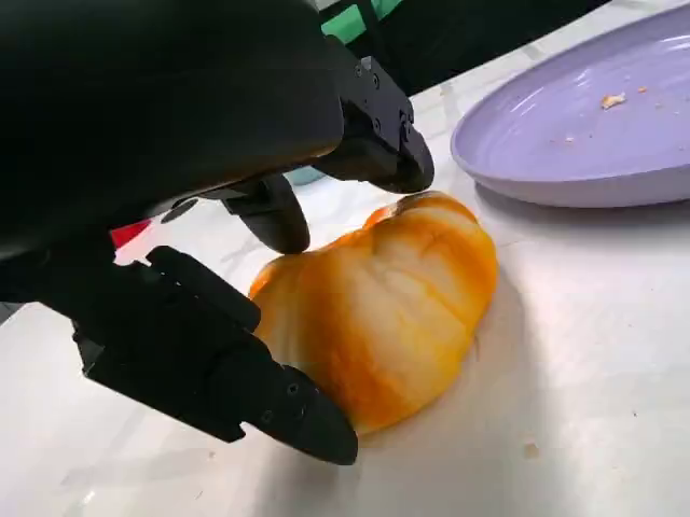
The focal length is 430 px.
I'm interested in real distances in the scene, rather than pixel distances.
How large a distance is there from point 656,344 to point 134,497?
198mm

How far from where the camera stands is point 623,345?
0.13 meters

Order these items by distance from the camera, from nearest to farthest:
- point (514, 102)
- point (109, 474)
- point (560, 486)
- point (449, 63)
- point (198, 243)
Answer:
point (560, 486), point (109, 474), point (514, 102), point (198, 243), point (449, 63)

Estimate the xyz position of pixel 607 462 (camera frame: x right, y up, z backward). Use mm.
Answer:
(63, -50, -103)

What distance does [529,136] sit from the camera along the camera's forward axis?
25.9 centimetres

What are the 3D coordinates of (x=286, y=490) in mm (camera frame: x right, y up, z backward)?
(-21, -77, -140)

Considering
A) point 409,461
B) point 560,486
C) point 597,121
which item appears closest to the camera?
point 560,486

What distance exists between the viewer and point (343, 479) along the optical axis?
0.13m

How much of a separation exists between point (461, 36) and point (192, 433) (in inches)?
30.34

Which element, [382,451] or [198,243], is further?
[198,243]

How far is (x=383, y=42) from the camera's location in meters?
0.74

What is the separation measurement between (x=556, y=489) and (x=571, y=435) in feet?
0.05

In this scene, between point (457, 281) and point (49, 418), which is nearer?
point (457, 281)

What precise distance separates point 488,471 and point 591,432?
1.13 inches

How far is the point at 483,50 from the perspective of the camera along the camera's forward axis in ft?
2.43

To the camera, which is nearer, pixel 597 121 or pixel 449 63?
pixel 597 121

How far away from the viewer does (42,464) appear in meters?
0.23

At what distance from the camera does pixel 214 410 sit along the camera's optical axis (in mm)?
93

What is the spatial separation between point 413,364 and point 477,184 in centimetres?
16.0

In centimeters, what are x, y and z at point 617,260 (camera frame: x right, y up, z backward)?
(9.7, 0.0, -15.3)

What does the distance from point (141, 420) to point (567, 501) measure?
0.648ft

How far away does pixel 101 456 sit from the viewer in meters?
0.21

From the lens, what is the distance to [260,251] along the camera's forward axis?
1.078ft
